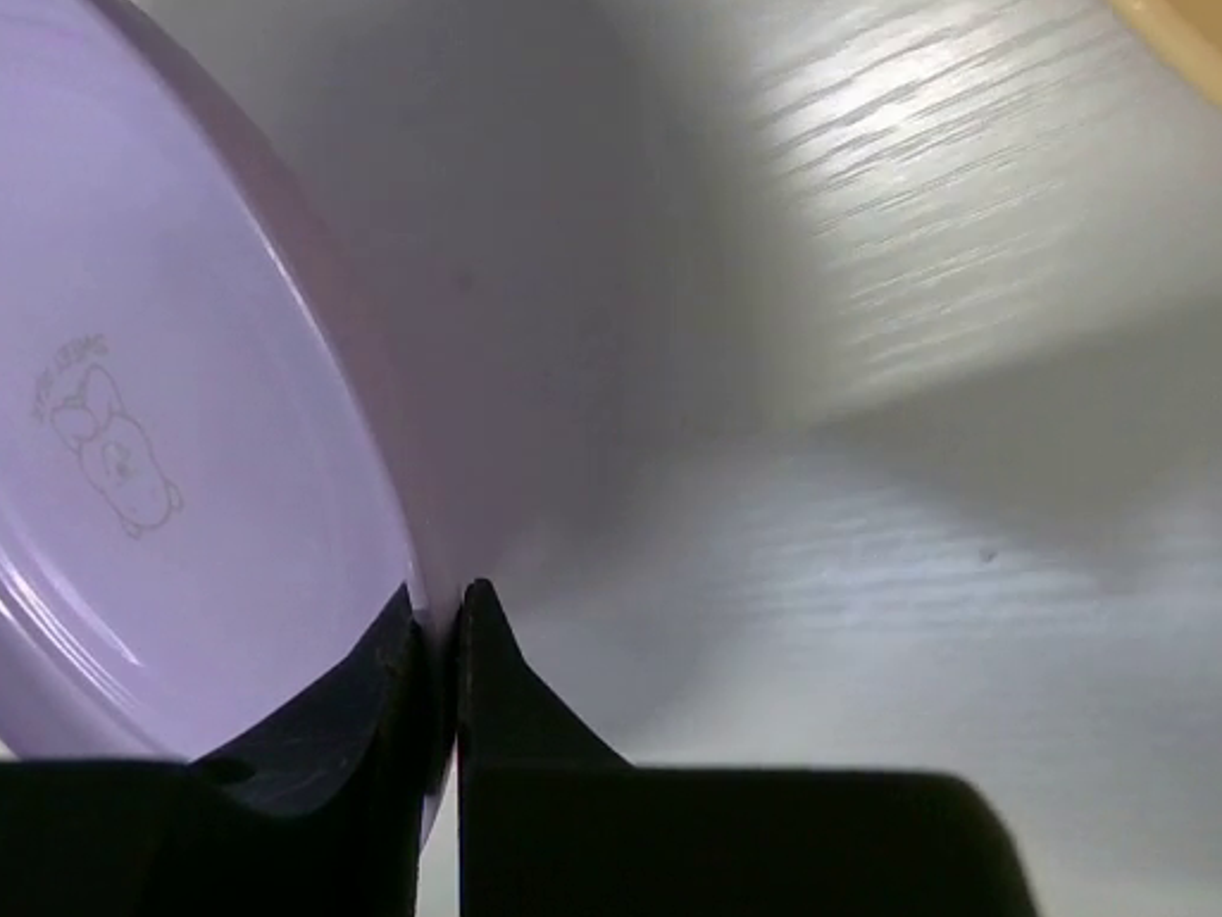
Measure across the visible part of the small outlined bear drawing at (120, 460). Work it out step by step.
Actual size ≈ 3.2 cm
Endpoints: (76, 393), (162, 525)
Size in pixels = √((162 − 76)² + (525 − 393)²) = 158 px
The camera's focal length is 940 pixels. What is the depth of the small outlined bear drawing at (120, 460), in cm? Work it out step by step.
Distance from the camera = focal length × actual size ÷ size in pixels = 940 × 3.2 ÷ 158 = 19.0 cm
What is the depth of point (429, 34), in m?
0.159
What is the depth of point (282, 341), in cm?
14.8
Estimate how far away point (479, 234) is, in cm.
16.9
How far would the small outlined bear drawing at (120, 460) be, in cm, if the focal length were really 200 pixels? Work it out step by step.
Distance from the camera = focal length × actual size ÷ size in pixels = 200 × 3.2 ÷ 158 = 4.1 cm
